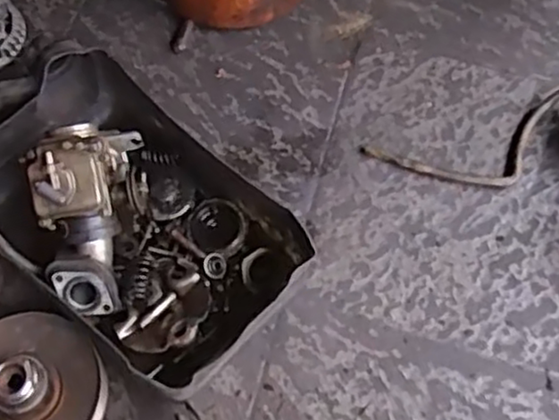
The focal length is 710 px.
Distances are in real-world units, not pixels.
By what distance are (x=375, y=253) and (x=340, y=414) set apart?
0.144 m

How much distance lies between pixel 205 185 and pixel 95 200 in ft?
0.414

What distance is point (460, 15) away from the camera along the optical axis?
2.499 feet

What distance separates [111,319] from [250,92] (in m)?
0.272

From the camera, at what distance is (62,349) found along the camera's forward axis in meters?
0.573

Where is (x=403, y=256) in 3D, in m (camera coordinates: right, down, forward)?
(0.110, 0.041, 0.647)

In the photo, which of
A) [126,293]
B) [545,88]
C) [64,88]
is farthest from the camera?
[545,88]

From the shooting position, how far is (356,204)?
0.666 m

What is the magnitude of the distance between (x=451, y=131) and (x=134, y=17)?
356 millimetres

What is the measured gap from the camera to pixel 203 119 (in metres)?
0.694

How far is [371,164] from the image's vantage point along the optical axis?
684 millimetres

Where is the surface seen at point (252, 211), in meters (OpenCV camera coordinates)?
(-0.025, 0.000, 0.633)

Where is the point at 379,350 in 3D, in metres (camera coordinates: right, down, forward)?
(0.083, 0.117, 0.612)

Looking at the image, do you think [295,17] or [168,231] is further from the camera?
[295,17]

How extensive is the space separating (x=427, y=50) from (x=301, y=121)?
16.1 cm

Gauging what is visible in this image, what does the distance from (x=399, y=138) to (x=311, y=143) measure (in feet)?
0.286

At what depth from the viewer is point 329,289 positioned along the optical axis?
630 millimetres

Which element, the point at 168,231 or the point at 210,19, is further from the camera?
the point at 210,19

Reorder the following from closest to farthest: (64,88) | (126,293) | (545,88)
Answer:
1. (126,293)
2. (64,88)
3. (545,88)

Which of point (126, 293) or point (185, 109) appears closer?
point (126, 293)

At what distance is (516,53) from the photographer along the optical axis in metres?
0.750

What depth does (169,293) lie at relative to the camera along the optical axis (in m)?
0.589

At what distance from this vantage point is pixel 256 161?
678 millimetres
